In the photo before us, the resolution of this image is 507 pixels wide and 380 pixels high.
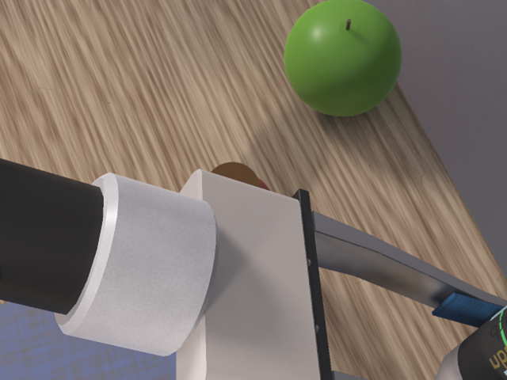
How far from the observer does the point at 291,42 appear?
0.604 meters

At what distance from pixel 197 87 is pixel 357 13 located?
13.1 cm

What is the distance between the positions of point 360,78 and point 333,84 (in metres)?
0.017

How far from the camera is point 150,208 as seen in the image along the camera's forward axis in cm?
34.2

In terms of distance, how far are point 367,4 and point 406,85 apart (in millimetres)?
815

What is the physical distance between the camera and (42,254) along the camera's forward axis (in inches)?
12.81

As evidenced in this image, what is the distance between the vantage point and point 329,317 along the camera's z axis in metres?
0.592

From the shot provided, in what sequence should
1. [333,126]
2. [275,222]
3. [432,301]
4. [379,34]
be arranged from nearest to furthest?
[275,222] < [432,301] < [379,34] < [333,126]

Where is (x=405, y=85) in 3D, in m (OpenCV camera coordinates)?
(0.235, -0.160, 1.404)

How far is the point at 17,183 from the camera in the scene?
329 millimetres

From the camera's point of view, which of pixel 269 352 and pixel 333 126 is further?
pixel 333 126

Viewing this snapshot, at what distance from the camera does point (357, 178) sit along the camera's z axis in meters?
0.628

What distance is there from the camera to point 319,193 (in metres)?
0.624

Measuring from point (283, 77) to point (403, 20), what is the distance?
84.0 cm

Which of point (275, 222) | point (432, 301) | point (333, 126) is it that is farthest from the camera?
point (333, 126)

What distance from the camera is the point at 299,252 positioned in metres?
0.397

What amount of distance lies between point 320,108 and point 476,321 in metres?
0.209

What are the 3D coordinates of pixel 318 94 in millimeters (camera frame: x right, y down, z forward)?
(42, -63, 599)

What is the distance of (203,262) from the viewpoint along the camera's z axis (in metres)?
0.343

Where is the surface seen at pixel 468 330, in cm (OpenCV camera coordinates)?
(13.9, 9.1, 58.9)

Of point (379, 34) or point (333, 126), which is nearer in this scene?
point (379, 34)

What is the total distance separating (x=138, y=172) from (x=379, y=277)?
24.4cm
